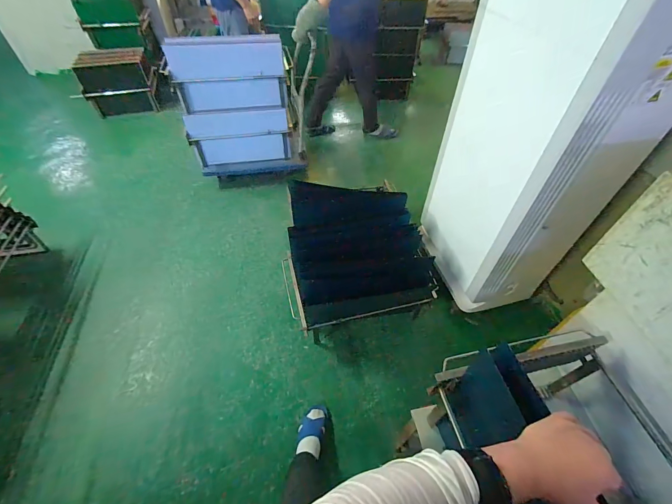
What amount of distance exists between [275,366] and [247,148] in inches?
55.02

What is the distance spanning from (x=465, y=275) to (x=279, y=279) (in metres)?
0.965

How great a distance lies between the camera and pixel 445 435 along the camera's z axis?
0.795 metres

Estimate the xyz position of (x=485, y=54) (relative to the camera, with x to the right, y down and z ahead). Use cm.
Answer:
(52.8, -69.7, 112.5)

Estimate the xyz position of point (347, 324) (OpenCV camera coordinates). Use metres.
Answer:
(0.055, 0.347, 1.514)

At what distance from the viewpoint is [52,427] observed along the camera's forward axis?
127.9cm

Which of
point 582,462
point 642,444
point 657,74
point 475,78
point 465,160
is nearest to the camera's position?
point 582,462

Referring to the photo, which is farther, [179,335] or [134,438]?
[179,335]

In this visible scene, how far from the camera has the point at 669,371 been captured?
616 mm

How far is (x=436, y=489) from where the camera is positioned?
0.331 m

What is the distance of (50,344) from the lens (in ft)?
4.732

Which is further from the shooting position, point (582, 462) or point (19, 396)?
point (19, 396)

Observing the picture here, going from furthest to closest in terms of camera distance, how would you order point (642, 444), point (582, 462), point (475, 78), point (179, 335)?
point (179, 335) > point (475, 78) > point (642, 444) > point (582, 462)

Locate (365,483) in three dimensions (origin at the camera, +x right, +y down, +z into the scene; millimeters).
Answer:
(32, 248, 338)

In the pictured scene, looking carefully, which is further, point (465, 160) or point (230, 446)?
point (465, 160)

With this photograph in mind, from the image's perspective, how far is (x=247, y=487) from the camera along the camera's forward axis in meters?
1.140

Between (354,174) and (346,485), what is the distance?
2636mm

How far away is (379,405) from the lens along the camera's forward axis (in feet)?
4.409

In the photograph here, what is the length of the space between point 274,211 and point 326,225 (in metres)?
0.585

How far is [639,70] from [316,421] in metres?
1.468

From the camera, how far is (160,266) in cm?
181.5

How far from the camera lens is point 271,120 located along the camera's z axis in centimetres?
204.9

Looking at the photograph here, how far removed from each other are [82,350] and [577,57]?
6.887 feet
